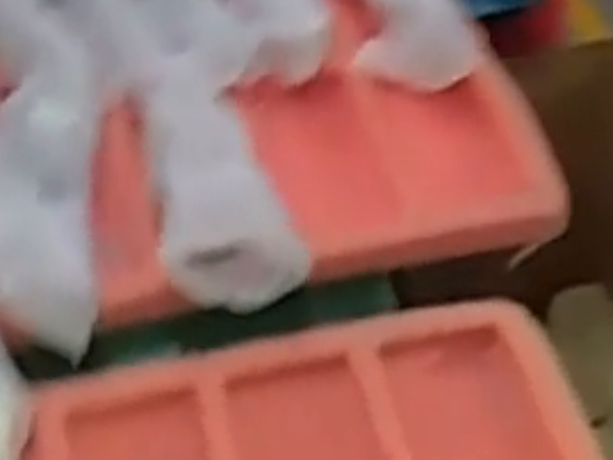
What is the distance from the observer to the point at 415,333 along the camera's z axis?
0.74 meters

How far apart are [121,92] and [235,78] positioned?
73 millimetres

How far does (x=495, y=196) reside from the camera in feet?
2.60

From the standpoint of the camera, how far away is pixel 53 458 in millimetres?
680

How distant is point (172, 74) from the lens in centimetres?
82.1

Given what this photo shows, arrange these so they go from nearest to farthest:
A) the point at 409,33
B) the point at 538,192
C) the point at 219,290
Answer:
the point at 219,290, the point at 538,192, the point at 409,33

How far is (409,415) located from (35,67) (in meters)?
0.33

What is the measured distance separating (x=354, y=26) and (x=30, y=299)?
1.023 feet

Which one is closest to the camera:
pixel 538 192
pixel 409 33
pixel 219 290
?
pixel 219 290

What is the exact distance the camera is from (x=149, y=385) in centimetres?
71.3

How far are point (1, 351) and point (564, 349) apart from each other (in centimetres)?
91.8

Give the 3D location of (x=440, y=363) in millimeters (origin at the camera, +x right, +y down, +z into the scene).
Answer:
(76, 75, 730)

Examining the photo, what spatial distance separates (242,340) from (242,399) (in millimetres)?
52

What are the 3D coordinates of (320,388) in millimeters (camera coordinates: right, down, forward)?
(8, 88, 711)

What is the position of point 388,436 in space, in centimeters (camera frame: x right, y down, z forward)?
(4.4, 11.1, 69.5)

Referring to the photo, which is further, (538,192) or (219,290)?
(538,192)

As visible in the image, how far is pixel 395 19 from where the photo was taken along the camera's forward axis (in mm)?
877

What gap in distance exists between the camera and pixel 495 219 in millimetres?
792

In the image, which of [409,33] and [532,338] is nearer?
[532,338]

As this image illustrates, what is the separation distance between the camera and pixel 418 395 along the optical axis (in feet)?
2.34

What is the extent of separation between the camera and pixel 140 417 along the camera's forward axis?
2.278ft

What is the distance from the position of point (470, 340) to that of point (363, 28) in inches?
9.94
